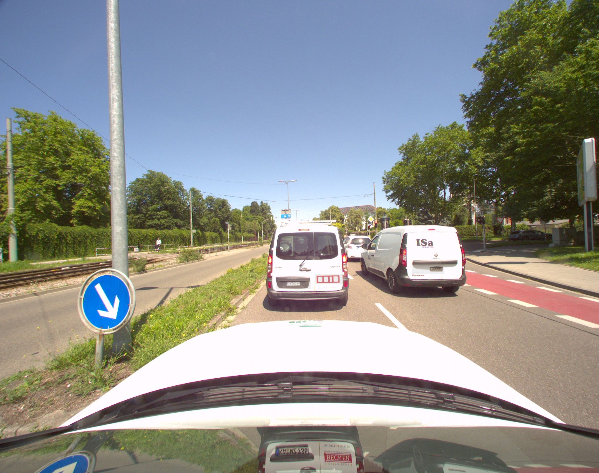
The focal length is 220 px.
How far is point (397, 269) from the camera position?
18.4ft

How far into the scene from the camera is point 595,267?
7.83 m

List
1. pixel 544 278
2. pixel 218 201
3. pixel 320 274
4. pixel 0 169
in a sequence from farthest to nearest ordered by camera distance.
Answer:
pixel 218 201 > pixel 0 169 > pixel 544 278 > pixel 320 274

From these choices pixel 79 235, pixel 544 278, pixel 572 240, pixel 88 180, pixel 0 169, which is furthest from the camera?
pixel 0 169

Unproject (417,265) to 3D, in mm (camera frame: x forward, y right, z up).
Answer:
(5447, 2774, -723)

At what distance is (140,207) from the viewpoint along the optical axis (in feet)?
143

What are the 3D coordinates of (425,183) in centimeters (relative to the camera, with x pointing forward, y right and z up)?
(3546, 1933, 816)

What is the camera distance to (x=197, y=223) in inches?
2028

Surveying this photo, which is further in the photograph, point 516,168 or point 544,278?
point 516,168

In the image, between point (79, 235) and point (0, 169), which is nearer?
point (79, 235)

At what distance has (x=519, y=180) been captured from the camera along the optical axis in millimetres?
19298

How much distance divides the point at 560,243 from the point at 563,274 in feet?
48.4

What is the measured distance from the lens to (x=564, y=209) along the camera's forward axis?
58.6 ft

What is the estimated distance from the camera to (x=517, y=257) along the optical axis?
39.8 feet

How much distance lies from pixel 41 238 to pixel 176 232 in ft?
65.1

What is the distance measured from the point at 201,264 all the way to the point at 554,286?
603 inches

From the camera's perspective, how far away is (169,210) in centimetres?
4297

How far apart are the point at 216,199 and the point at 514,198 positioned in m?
68.0

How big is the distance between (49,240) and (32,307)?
19.8m

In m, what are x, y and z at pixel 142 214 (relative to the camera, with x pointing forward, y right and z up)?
(45.24, -32.53, 4.04)

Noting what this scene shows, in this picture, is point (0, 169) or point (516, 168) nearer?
point (516, 168)

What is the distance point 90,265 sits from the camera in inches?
615

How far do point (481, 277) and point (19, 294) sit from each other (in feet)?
49.3
